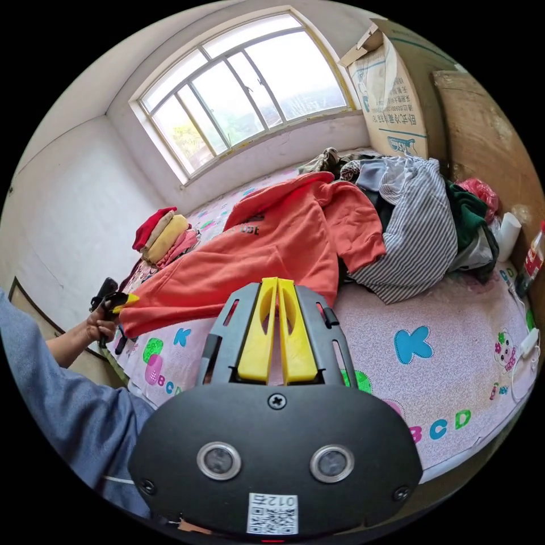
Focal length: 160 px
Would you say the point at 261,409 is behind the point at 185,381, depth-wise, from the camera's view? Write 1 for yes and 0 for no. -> 0
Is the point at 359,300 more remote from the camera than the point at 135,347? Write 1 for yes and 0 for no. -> 0
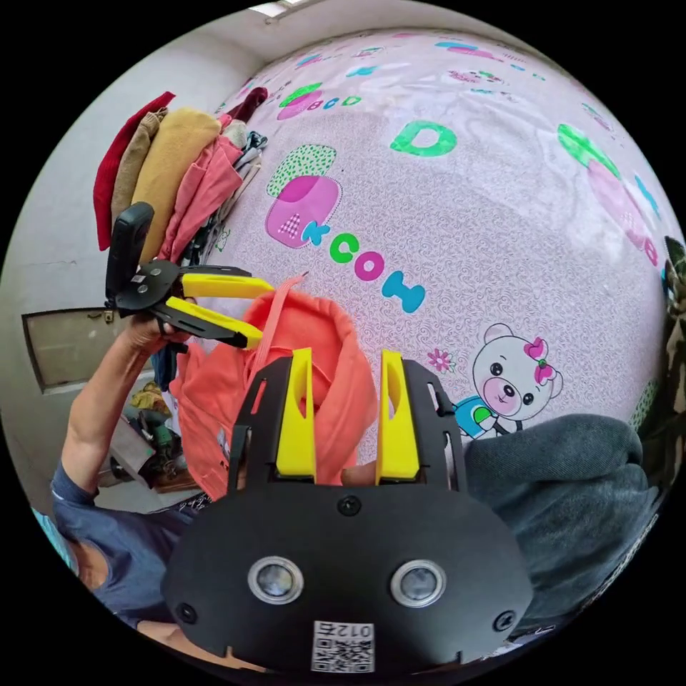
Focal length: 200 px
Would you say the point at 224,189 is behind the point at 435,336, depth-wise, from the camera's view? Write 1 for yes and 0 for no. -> 1
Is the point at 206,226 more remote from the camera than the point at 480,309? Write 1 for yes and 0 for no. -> 1
